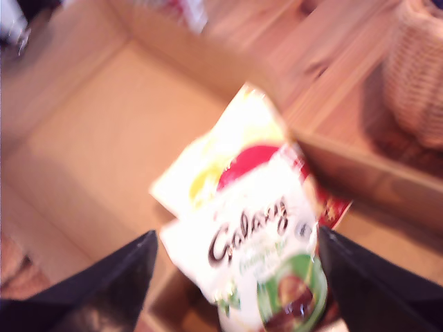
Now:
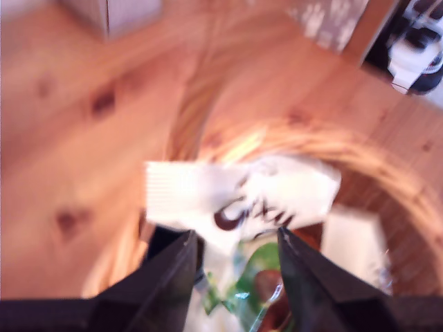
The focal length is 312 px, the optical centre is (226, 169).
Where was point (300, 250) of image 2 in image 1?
on the gripper
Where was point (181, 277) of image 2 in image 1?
on the gripper
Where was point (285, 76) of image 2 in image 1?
out of view
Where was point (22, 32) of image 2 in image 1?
out of view
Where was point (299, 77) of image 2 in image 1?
out of view
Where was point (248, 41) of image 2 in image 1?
out of view
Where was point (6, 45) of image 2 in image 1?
out of view
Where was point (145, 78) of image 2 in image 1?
out of view
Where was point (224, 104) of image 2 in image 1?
out of view
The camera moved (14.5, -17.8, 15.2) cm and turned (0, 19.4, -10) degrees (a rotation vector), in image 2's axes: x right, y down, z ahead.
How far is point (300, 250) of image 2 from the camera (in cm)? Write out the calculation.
In image 1: it moves with the camera, so can't triangulate
Depth by eye ~ 10.7 cm
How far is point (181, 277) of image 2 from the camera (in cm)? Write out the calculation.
In image 1: it moves with the camera, so can't triangulate
Depth by eye ~ 10.5 cm
